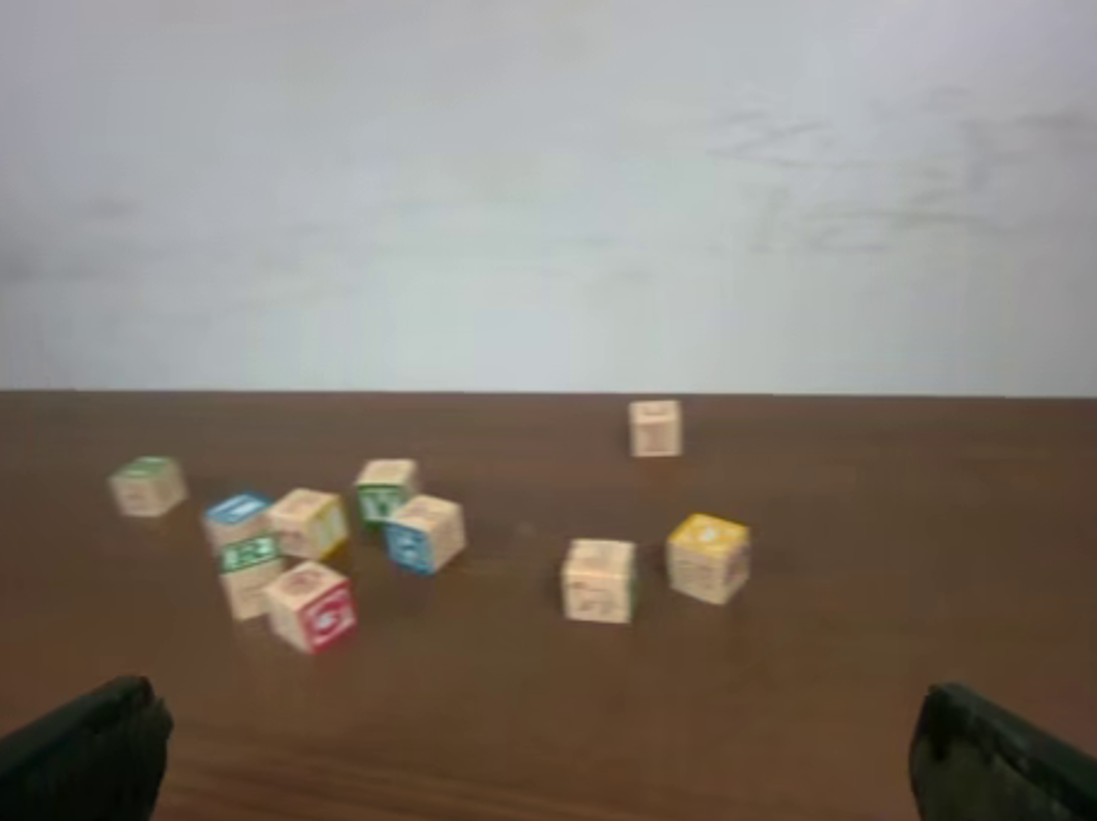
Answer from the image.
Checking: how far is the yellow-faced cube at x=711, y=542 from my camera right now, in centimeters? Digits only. 39
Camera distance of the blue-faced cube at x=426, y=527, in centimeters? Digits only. 43
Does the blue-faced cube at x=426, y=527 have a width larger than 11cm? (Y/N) N.
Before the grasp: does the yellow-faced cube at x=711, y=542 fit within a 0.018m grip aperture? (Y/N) N.
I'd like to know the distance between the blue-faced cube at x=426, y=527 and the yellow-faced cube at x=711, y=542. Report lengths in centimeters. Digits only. 15
